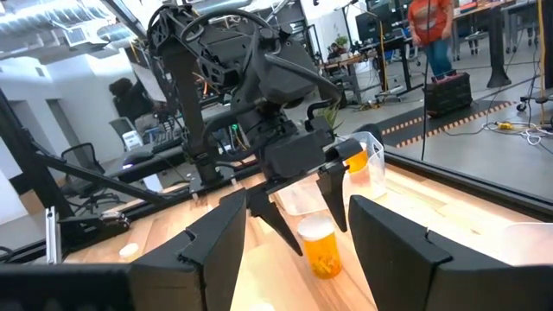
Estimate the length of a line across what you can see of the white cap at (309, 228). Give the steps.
Real size ≈ 4.4 cm
Edges: (297, 231), (333, 224)
Size in pixels = √((333 - 297)² + (231 - 224)²) = 37 px
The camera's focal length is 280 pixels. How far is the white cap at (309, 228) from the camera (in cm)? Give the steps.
Distance = focal length × real size / size in pixels = 280 × 4.4 / 37 = 33.3 cm
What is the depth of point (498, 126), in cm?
250.8
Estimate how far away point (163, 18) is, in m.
0.457
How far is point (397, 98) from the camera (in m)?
4.332
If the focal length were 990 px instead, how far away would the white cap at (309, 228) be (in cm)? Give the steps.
Distance = focal length × real size / size in pixels = 990 × 4.4 / 37 = 117.7 cm
